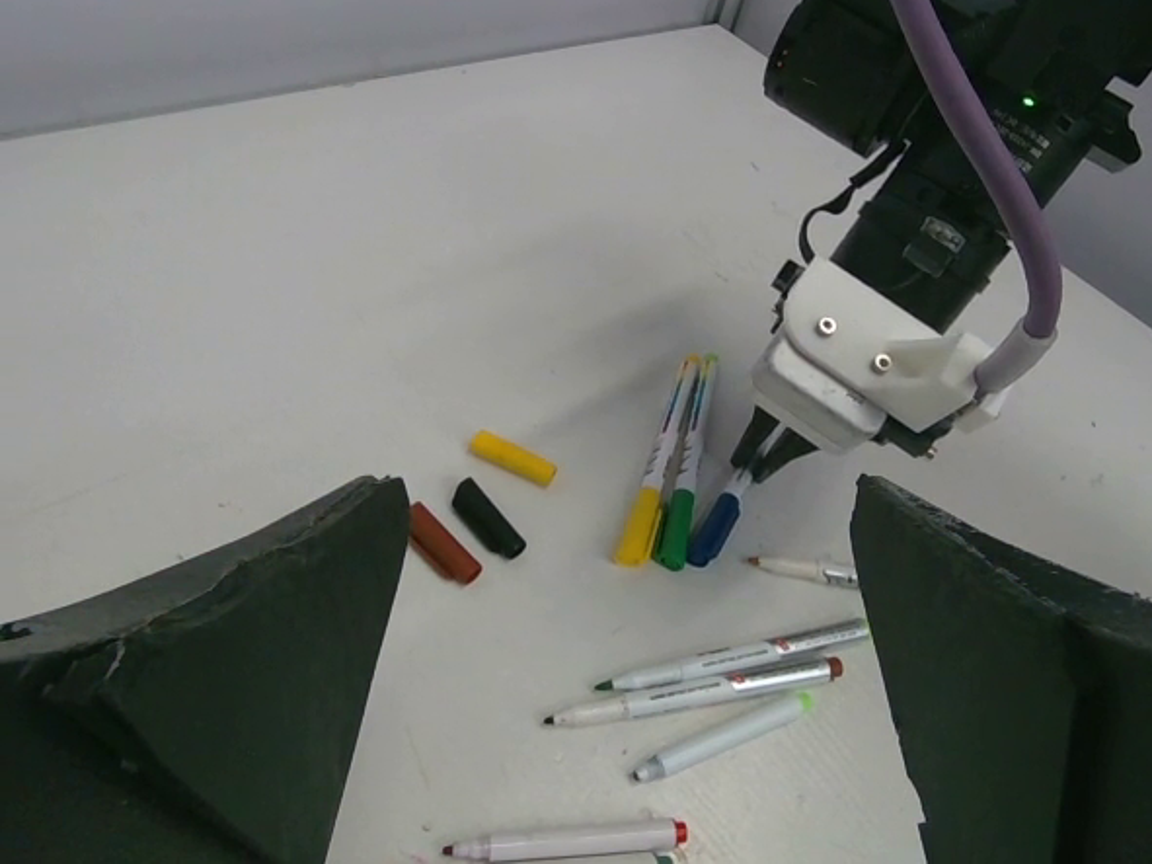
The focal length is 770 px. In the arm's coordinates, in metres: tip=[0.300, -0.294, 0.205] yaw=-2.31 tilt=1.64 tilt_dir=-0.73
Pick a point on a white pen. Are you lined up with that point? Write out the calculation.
White pen: at (755, 683)
Going straight down, the gripper lands at: (510, 788)
Error right in the picture ≈ 0.096 m
Error up in the picture ≈ 0.046 m
Picture right, in the arm's axes = (cos(yaw), sin(yaw)) = (cos(-2.31), sin(-2.31)) = (-0.674, -0.739)
Picture up, in the arm's axes = (-sin(yaw), cos(yaw)) = (0.739, -0.674)
Move = error right × picture right + error up × picture up = 0.096 × (-0.674, -0.739) + 0.046 × (0.739, -0.674) = (-0.031, -0.102) m
Goal = tip + move = (0.300, -0.294) + (-0.031, -0.102) = (0.269, -0.396) m
Length of the move = √((-0.031)² + (-0.102)²) = 0.107 m
Lined up (within 0.02 m)? 0.107 ≥ 0.02, so no
